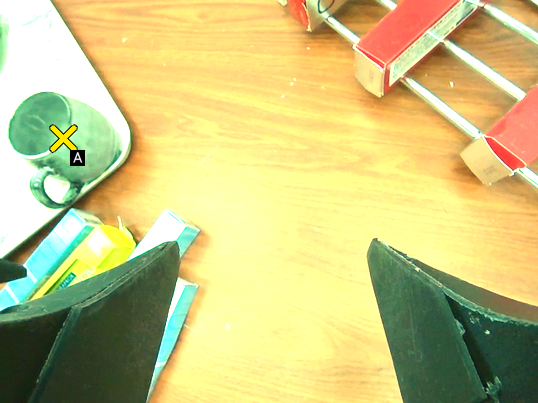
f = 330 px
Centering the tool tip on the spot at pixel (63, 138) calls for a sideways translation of 8.7 in left.
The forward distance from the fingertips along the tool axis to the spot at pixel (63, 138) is 7.5 in.
